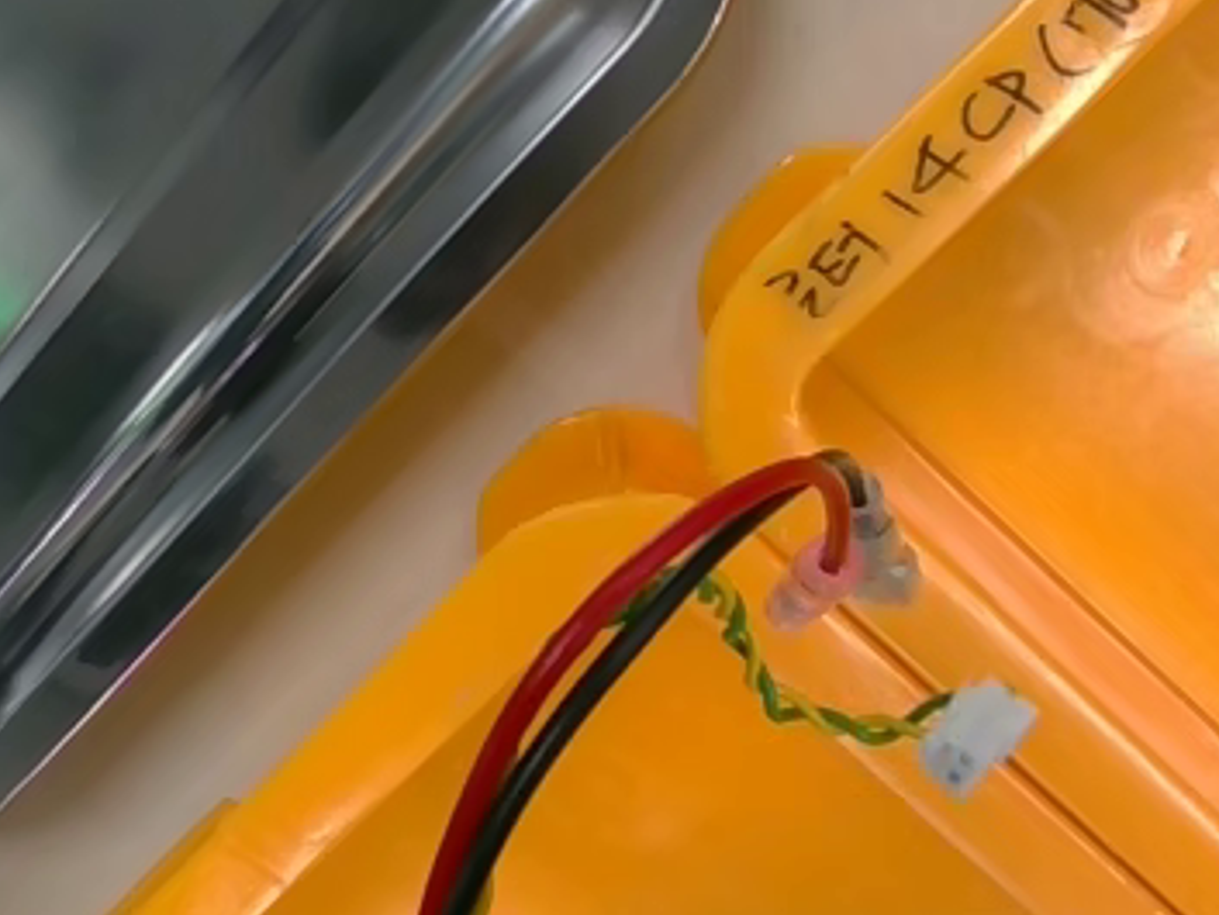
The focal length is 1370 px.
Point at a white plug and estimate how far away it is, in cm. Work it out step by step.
Position in the image: (978, 730)
Edge pixels: (931, 776), (1014, 693)
Apparent size = √((1014 - 931)² + (776 - 693)²) = 117 px
Real size ≈ 1.7 cm
Depth = focal length · real size / apparent size = 1370 · 1.7 / 117 = 19.9 cm
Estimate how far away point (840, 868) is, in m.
0.284
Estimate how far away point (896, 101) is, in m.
0.232
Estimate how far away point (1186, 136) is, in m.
0.231
